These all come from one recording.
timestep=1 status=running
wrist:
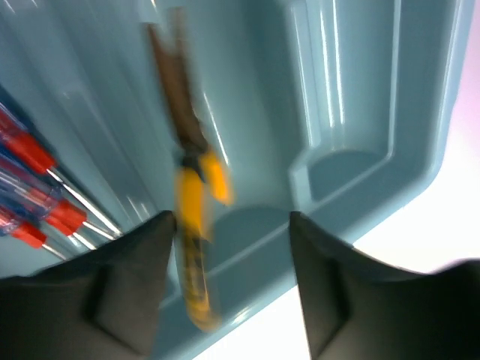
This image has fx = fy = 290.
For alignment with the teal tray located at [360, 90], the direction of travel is right.
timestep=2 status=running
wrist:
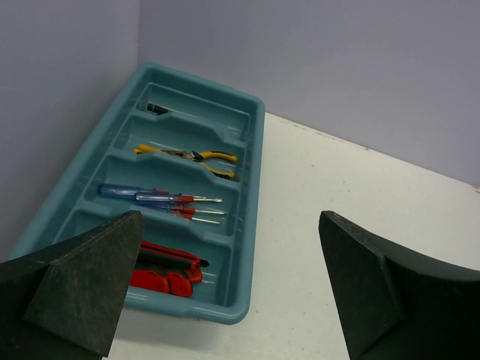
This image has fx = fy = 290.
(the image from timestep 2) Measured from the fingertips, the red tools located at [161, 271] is 12 inches away.
